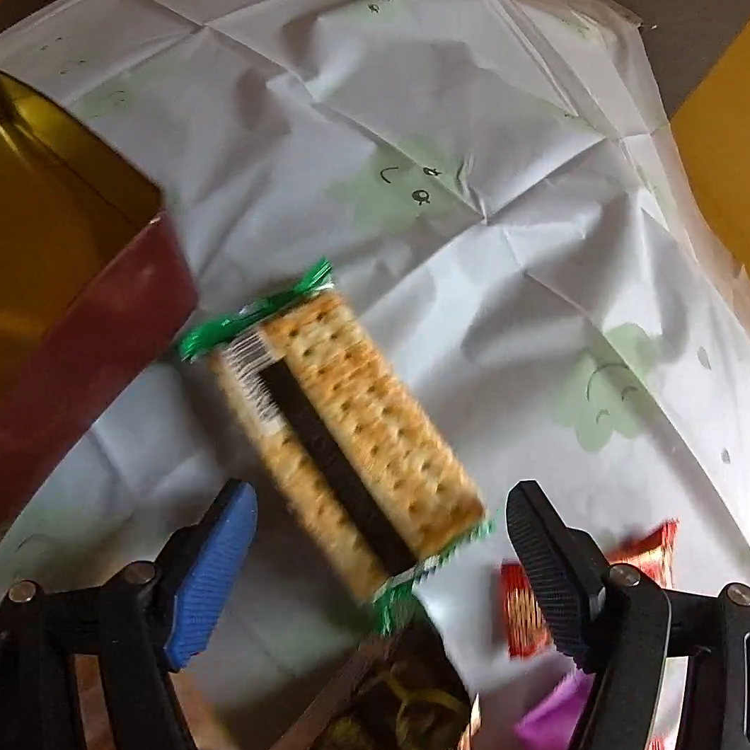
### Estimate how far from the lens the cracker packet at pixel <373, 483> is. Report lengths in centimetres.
Somewhere near 11.8 cm.

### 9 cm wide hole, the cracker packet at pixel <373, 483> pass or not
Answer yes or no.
Yes.

